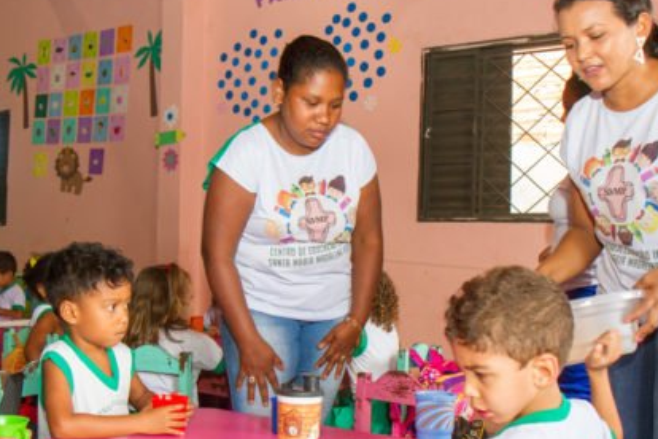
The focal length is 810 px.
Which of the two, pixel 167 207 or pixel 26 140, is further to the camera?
pixel 26 140

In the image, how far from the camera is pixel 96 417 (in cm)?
161

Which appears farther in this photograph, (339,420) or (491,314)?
(339,420)

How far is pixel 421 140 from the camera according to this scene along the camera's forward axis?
4980 millimetres

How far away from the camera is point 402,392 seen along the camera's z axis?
2027 mm

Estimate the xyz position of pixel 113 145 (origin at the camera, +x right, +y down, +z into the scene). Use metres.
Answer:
(-1.73, -0.59, 6.44)

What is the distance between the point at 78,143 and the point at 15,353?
4012 mm

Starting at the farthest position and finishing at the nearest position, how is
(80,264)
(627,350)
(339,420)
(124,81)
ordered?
1. (124,81)
2. (339,420)
3. (80,264)
4. (627,350)

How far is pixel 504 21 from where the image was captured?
475cm

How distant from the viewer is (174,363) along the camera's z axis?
2397 millimetres

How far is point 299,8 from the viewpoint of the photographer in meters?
5.43

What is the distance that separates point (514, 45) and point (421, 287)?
149 centimetres

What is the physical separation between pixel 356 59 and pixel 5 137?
3640 mm

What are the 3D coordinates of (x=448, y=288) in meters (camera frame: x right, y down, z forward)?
(0.71, 0.41, 4.85)

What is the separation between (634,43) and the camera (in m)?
1.72

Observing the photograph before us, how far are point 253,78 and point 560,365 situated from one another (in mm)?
4531

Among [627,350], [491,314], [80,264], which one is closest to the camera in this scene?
[491,314]

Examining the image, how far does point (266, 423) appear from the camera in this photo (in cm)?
177

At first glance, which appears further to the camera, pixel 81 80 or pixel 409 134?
pixel 81 80

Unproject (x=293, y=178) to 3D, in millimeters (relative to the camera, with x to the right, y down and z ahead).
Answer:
(-94, -104, 2107)

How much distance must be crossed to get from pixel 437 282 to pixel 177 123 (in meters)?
2.20

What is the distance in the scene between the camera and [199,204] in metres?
5.78

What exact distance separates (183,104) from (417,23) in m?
1.74
